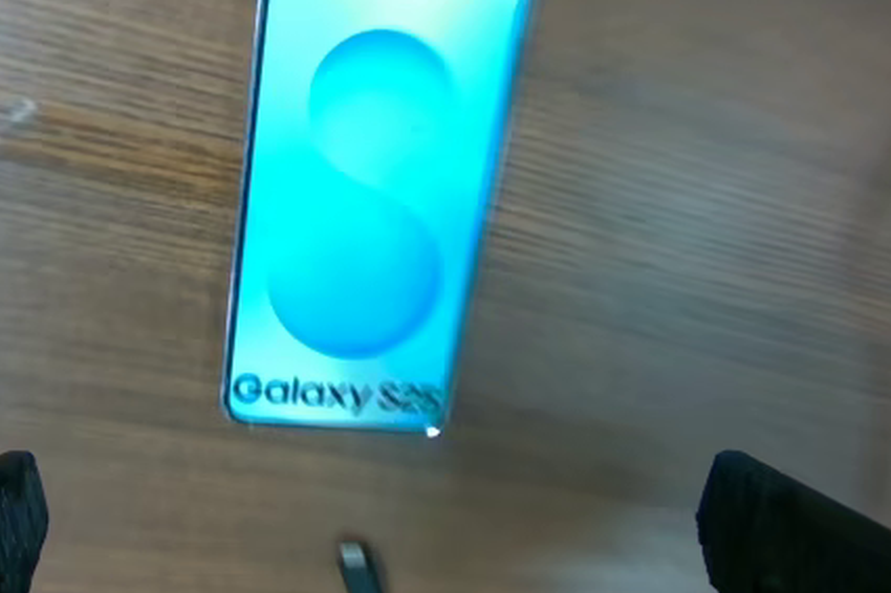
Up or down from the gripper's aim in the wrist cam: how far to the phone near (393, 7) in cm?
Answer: up: 5.1
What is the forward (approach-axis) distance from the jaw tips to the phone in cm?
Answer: 11.8
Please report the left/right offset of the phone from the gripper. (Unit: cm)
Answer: right: 0.4
